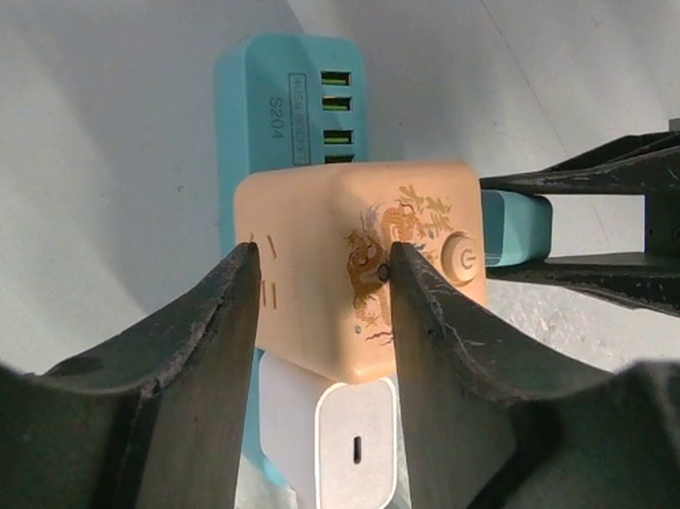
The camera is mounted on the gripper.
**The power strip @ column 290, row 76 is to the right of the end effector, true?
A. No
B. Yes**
A. No

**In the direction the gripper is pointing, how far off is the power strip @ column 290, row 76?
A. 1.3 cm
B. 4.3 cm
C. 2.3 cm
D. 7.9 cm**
D. 7.9 cm

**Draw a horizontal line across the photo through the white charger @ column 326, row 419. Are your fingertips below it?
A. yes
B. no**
B. no

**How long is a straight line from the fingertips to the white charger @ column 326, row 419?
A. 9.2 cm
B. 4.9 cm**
B. 4.9 cm

